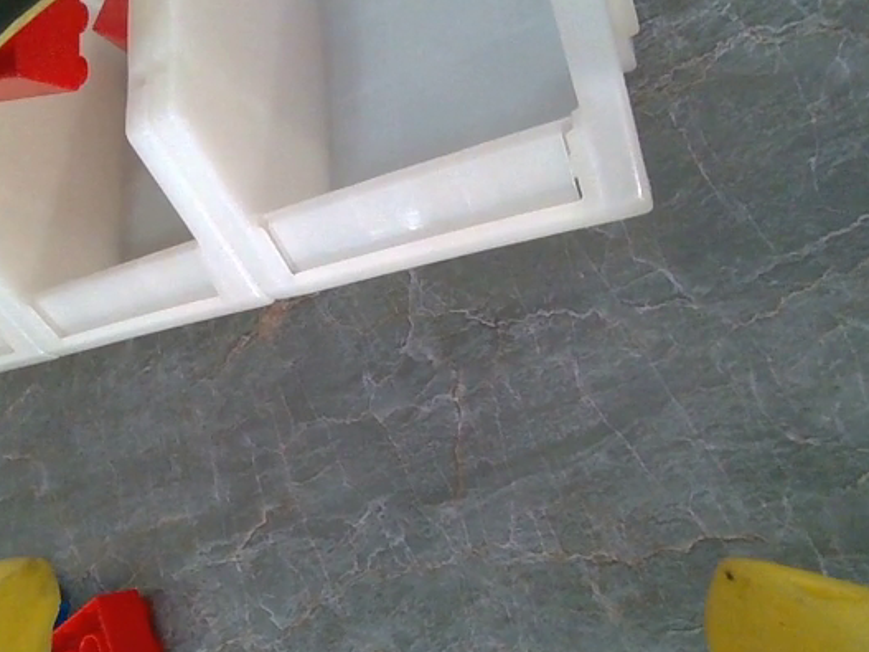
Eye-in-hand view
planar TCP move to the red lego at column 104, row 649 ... 4.1 inches left; 5.3 inches down
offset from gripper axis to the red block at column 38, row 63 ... 4.0 inches left; 2.6 inches up
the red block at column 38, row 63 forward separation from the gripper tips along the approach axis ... 5.4 inches
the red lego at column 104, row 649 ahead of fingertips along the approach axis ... 3.8 inches
